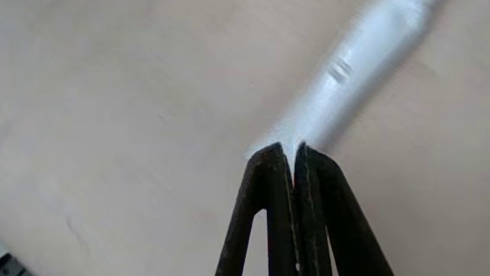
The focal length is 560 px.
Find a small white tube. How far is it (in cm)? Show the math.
Pixel: (384, 34)
Opposite edges: (337, 47), (379, 82)
Size in pixels = √((379 - 337)² + (82 - 47)²) = 55 px
Real size ≈ 1.5 cm
Distance from the camera = focal length · real size / size in pixels = 560 · 1.5 / 55 = 15.3 cm
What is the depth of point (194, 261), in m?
0.155
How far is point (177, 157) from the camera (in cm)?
15.8
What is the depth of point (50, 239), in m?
0.162
